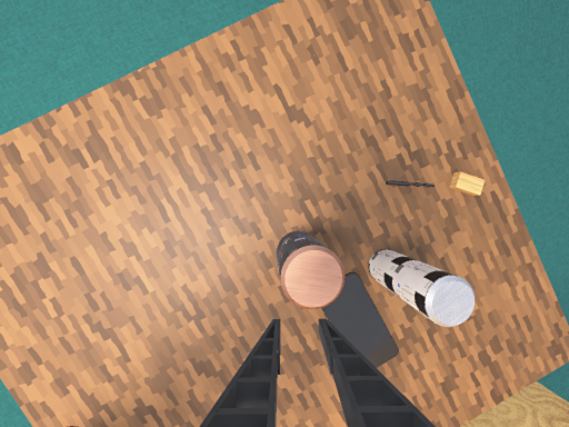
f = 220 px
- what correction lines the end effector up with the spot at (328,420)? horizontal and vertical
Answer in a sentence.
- Shift 63 millimeters right and 269 millimeters down.
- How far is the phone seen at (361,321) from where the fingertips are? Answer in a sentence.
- I'd put it at 250 millimeters.
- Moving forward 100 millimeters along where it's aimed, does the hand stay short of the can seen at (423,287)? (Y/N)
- N
